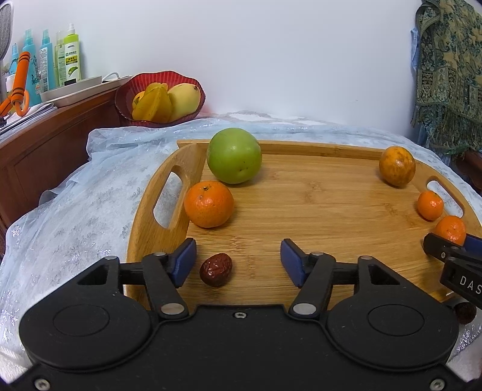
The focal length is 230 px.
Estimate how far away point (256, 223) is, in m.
0.199
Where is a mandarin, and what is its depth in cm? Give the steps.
Pixel: (208, 204)
Edge pixels: (184, 209), (233, 198)
Size in the image = sqrt((233 - 184)^2 + (209 - 198)^2) = 50 px
Actual size: about 4.2 cm
Depth = focal length * actual size / size in the image = 230 * 4.2 / 50 = 19.3 cm
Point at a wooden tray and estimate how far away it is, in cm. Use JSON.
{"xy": [316, 210], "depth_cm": 21.3}
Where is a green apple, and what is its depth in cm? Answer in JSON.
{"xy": [234, 159], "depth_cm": 21.7}
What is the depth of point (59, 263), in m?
0.160
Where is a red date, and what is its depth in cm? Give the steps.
Pixel: (216, 269)
Edge pixels: (201, 264), (230, 274)
Size in the image = sqrt((230 - 201)^2 + (274 - 264)^2) = 31 px
Actual size: about 2.0 cm
Depth = focal length * actual size / size in the image = 230 * 2.0 / 31 = 14.8 cm
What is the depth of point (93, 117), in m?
0.388
